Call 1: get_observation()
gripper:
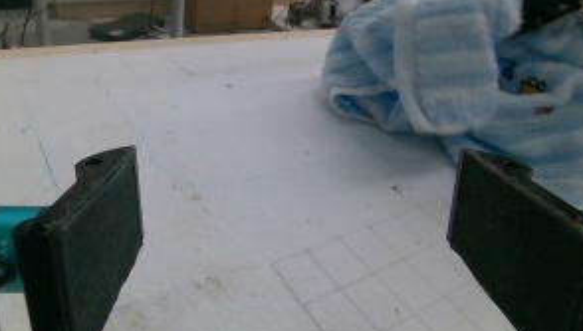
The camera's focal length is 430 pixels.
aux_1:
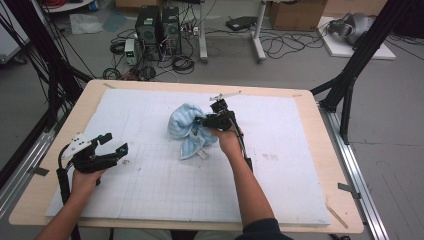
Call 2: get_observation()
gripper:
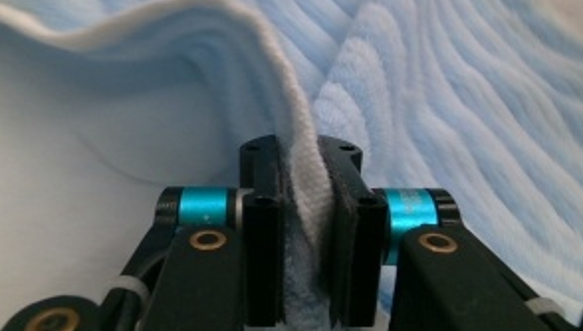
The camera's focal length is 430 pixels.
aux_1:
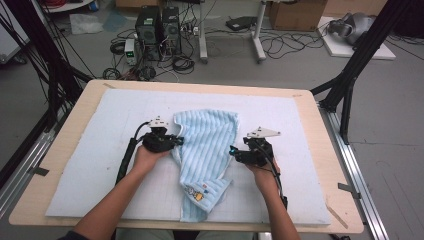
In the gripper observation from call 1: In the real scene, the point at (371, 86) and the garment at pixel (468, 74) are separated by 2.6 inches, point to point.
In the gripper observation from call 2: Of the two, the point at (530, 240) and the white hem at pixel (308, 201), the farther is the point at (530, 240).
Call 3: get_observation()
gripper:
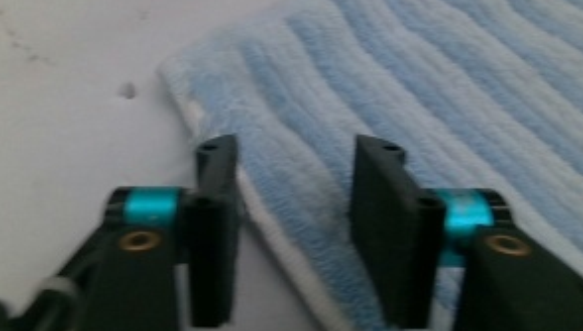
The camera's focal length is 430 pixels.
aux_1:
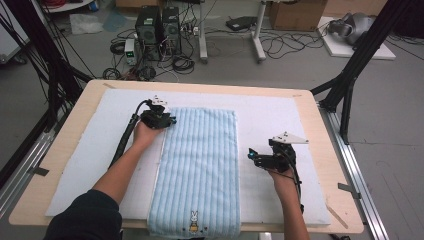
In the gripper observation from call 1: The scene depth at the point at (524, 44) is 11.4 inches.
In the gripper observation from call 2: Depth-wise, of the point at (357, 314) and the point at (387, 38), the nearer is the point at (357, 314).
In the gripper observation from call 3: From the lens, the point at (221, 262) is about 2.9 inches away.
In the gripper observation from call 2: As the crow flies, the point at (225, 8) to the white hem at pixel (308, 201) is 2.1 inches.
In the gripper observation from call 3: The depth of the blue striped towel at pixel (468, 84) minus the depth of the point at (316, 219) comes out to 1.0 inches.
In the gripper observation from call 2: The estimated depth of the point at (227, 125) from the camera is 5.1 inches.
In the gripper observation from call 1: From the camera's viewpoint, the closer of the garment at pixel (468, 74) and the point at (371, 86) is the garment at pixel (468, 74).
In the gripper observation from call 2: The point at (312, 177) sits 3.6 inches from the camera.
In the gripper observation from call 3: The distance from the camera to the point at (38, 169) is 4.4 inches.
